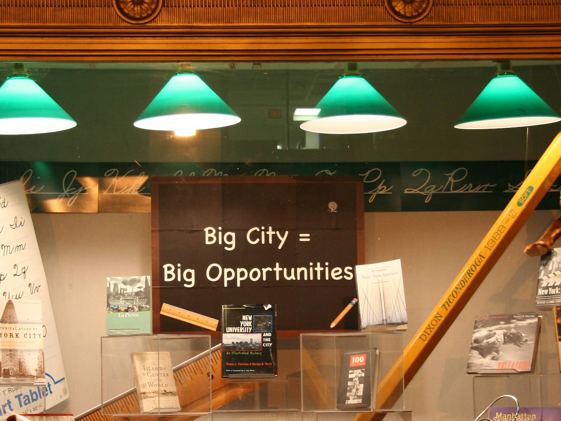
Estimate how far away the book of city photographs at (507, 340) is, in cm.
380.1
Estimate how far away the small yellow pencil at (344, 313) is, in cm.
384.0
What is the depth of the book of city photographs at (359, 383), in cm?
371.9
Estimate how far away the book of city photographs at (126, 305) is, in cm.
381.8
